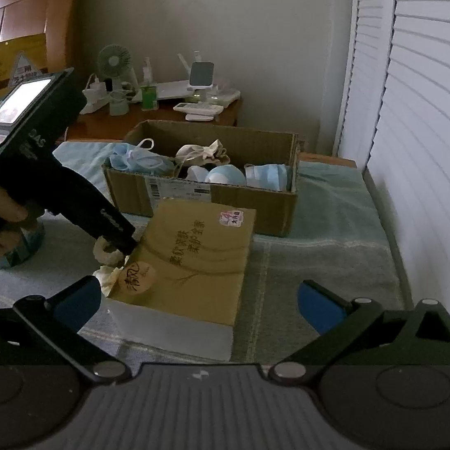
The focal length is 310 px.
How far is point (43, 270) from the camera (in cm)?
31.3
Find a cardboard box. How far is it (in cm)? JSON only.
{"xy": [196, 246], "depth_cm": 25.2}
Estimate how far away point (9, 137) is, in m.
0.164
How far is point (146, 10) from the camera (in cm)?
86.8
